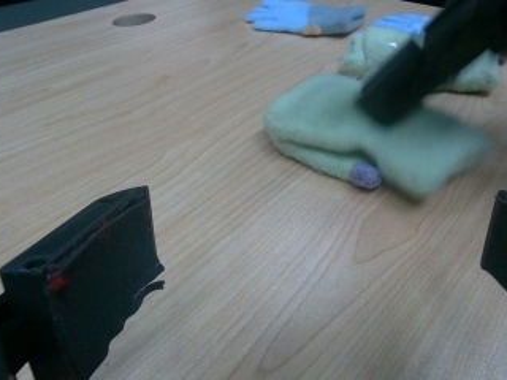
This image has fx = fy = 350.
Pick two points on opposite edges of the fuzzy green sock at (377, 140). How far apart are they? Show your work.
Real size ≈ 10.7 cm
Edges: (274, 100), (457, 172)
Size in pixels = √((457 − 274)² + (172 − 100)²) = 197 px
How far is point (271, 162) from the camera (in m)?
0.20
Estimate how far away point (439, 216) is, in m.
0.17
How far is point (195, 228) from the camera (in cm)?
16.4
